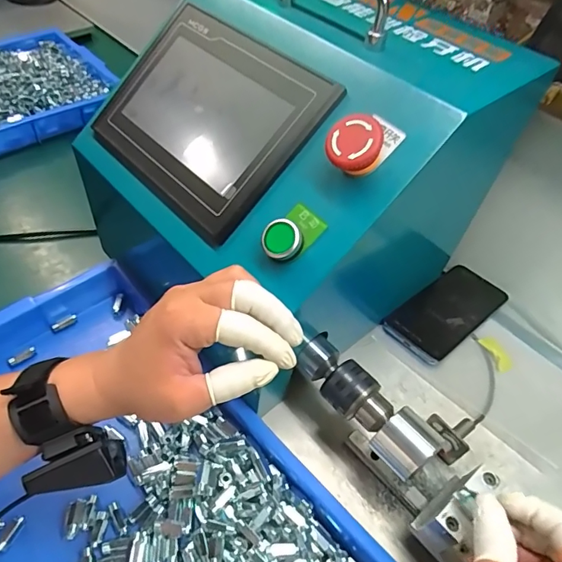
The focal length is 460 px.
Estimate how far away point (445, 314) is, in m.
0.509
